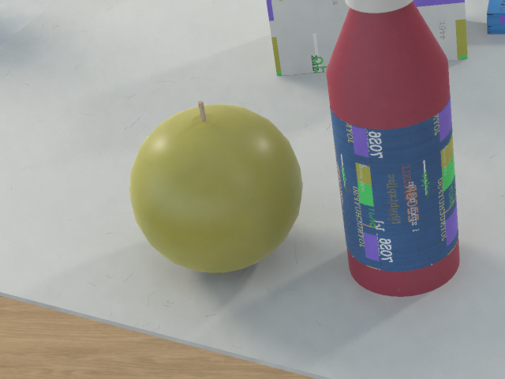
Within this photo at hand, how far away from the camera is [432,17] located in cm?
77.5

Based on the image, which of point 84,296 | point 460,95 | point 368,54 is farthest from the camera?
point 460,95

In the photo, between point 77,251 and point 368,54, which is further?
point 77,251

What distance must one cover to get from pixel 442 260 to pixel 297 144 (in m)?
0.152

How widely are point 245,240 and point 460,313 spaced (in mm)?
104

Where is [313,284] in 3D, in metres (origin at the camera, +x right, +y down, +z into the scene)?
(0.029, 0.045, 0.633)

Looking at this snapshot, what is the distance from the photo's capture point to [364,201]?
1.943 ft

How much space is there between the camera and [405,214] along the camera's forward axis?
0.590 m

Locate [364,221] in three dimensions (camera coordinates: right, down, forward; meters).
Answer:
(0.050, 0.014, 0.600)

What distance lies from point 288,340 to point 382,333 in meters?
0.043

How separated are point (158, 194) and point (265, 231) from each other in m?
0.053

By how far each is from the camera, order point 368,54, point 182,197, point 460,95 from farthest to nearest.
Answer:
point 460,95 → point 182,197 → point 368,54

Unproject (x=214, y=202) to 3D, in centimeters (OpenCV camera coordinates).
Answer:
(-1.7, 0.6, 60.2)

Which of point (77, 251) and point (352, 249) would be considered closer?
point (352, 249)

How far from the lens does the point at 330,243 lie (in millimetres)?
658

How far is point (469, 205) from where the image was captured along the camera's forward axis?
66.8 centimetres

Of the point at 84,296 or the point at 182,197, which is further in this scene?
the point at 84,296

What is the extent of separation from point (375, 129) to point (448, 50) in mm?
236

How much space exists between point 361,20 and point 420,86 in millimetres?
37

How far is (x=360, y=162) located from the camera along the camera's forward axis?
1.904 feet

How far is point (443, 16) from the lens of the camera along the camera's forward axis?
774 mm

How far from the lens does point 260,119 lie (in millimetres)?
629

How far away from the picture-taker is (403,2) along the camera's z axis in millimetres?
547
